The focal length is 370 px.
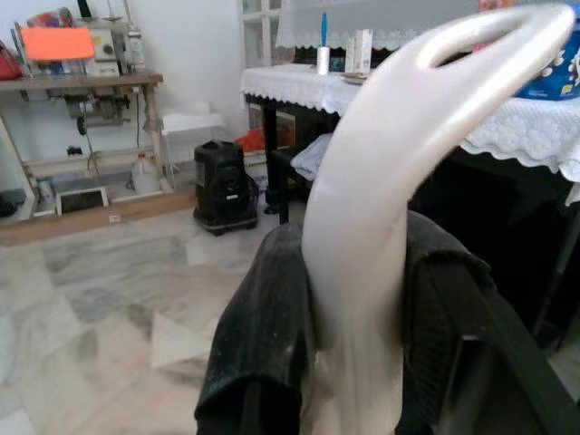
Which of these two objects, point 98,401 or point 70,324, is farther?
point 70,324

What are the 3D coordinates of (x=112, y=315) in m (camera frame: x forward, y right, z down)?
(1.208, -0.603, 0.343)

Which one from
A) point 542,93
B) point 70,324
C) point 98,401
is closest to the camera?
point 542,93

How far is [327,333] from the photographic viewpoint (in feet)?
0.241

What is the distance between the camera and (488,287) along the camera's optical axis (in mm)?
66

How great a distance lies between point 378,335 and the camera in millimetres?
74

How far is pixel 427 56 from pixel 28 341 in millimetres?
1403

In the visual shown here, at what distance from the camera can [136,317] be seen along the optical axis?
120.4cm

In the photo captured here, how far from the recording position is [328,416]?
0.286 ft

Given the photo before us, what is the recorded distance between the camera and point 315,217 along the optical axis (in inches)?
2.60

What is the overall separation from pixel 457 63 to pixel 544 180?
82.9 centimetres

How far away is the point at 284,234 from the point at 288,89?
1.320 m

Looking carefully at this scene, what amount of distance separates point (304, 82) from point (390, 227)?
4.114 ft

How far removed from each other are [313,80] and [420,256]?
1212 mm

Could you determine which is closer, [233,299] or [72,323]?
[233,299]

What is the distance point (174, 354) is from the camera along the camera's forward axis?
1.064 meters

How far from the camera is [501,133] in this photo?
0.754 meters

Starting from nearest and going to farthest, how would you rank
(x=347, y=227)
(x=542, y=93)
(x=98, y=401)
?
(x=347, y=227)
(x=542, y=93)
(x=98, y=401)

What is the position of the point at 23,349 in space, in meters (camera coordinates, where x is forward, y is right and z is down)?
(1.080, -0.809, 0.407)

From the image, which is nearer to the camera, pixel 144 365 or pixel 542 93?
pixel 542 93

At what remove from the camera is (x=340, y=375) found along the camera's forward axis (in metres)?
0.079

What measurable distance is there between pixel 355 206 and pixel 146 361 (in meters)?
1.158

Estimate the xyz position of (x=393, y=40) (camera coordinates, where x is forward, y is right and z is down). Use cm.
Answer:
(120.8, 33.8, -57.9)
